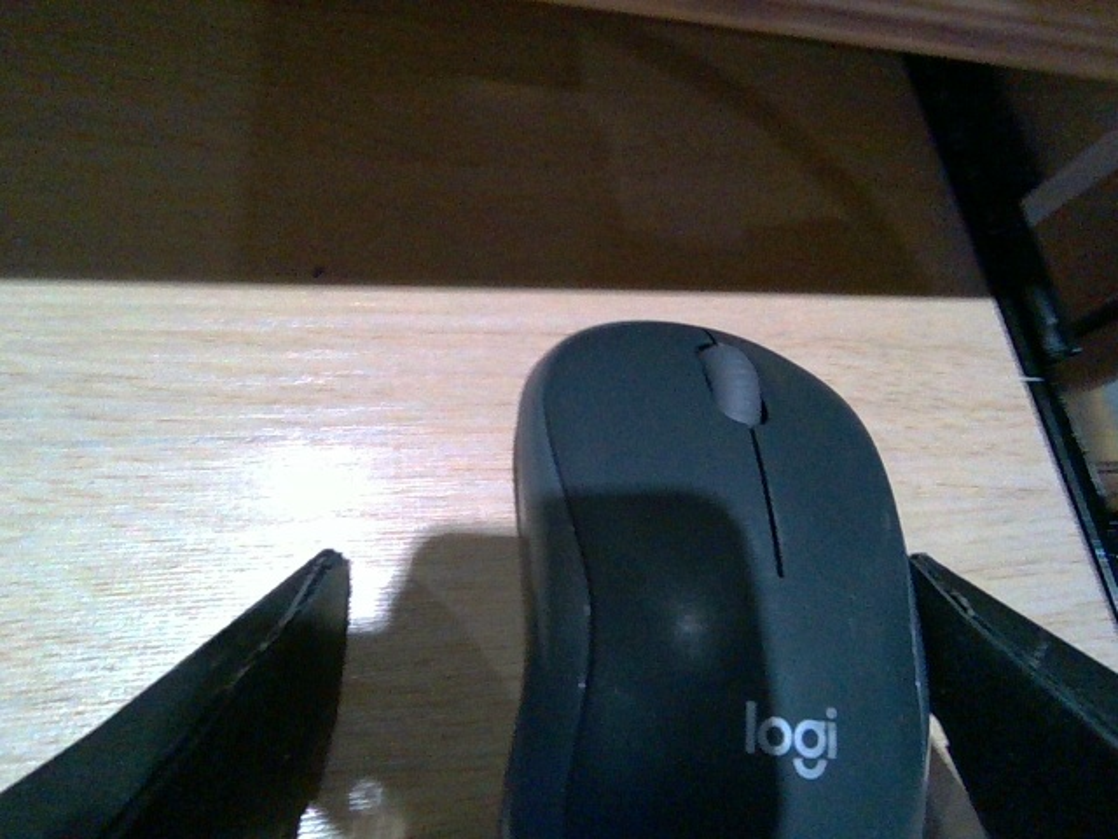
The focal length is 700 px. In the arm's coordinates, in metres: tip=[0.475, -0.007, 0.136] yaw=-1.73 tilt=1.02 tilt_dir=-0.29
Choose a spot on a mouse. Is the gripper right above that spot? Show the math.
Mouse: pixel (717, 593)
Spot straight below the gripper: (614, 583)
Offset right in the image ≈ 0.007 m
Offset up in the image ≈ -0.005 m
Image right, in the arm's axes = (cos(yaw), sin(yaw)) = (cos(-1.73), sin(-1.73)) = (-0.159, -0.987)
Image up, in the arm's axes = (-sin(yaw), cos(yaw)) = (0.987, -0.159)
Move = offset right × image right + offset up × image up = 0.007 × (-0.159, -0.987) + (-0.005) × (0.987, -0.159) = (-0.006, -0.006) m
Goal = tip + move = (0.475, -0.007) + (-0.006, -0.006) = (0.469, -0.013) m
Length of the move = √((-0.006)² + (-0.006)²) = 0.008 m
Lined up (within 0.02 m)? 0.008 < 0.02, so yes
